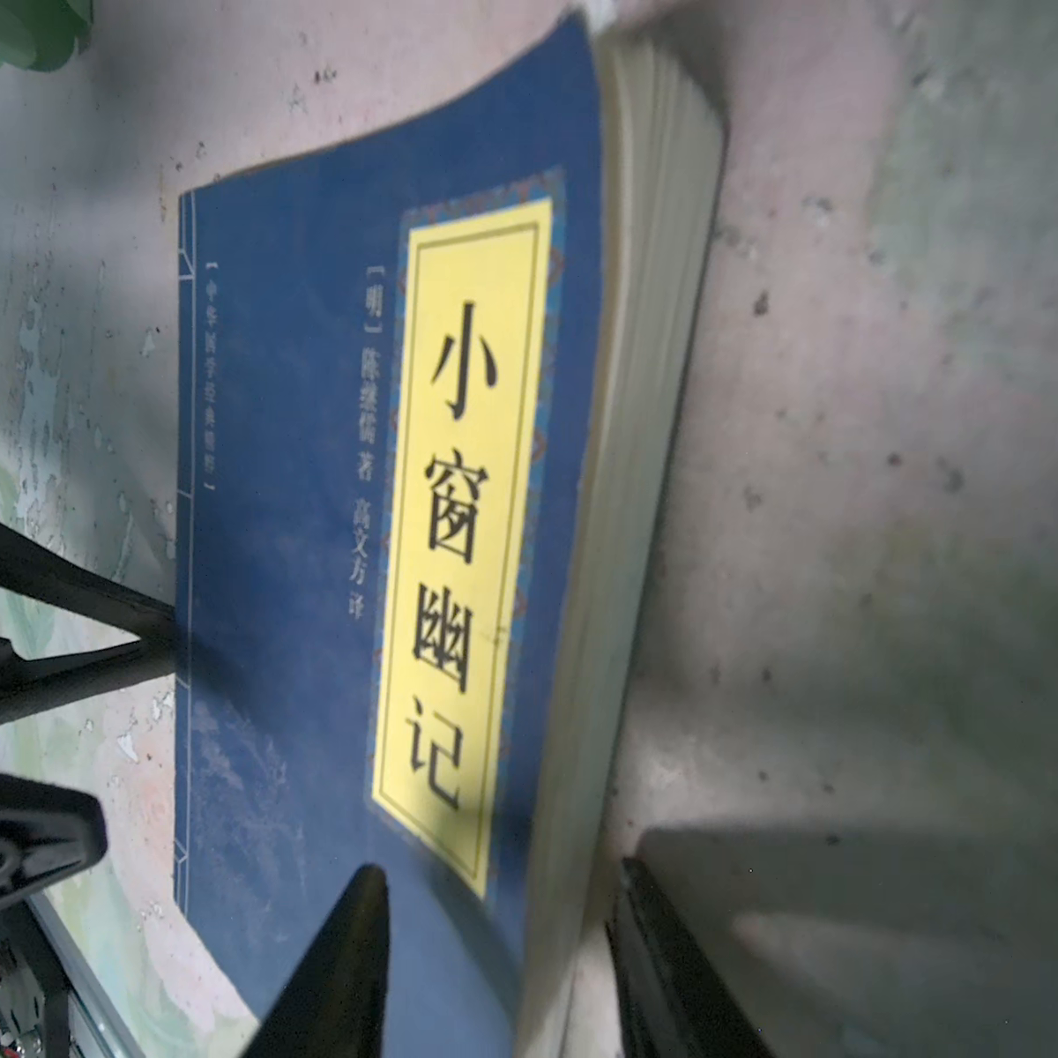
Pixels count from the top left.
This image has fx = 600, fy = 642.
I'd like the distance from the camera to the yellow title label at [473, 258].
3.5 inches

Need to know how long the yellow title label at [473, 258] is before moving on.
3.8 inches

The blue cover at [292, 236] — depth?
4.7 inches

